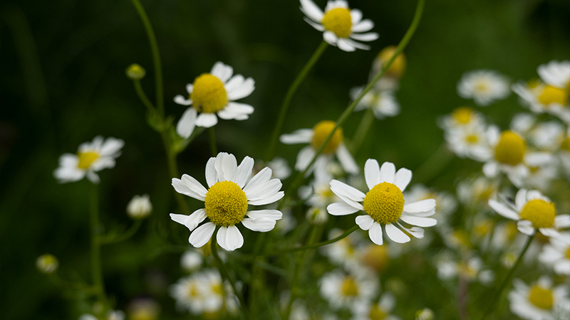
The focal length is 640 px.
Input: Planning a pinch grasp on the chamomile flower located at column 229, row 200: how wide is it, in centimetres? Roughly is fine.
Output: 2cm
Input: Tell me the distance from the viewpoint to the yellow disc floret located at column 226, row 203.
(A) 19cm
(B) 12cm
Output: B
